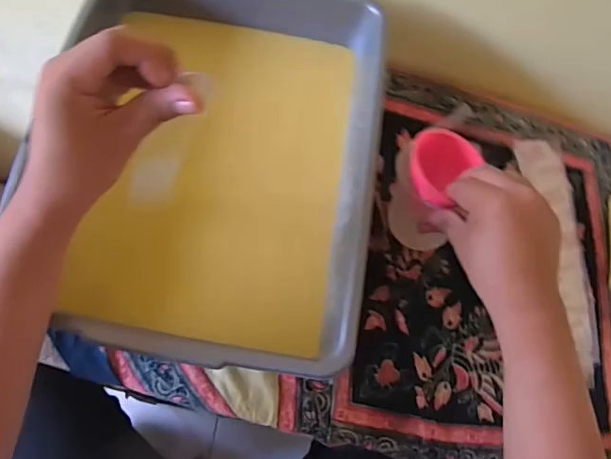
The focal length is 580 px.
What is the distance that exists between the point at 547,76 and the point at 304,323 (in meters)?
0.453

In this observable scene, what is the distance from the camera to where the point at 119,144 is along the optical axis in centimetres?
34.5

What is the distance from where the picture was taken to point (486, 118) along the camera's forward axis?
70.3cm

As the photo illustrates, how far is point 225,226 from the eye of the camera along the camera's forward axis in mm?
549

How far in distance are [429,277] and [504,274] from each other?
16.9 centimetres

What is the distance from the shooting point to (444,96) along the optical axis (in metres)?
0.696

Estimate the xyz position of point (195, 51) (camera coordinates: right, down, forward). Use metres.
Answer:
(-0.122, -0.197, 0.614)

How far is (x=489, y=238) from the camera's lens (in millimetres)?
446

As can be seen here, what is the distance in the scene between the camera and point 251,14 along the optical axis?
1.965ft

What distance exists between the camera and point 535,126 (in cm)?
71.1

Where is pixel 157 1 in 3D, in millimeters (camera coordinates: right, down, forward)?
(-163, -253, 592)

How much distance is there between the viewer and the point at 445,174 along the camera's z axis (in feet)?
1.685

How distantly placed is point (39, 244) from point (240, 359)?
6.73 inches

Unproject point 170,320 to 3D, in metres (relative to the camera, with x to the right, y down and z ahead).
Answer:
(-0.126, 0.084, 0.529)

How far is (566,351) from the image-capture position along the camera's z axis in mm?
439
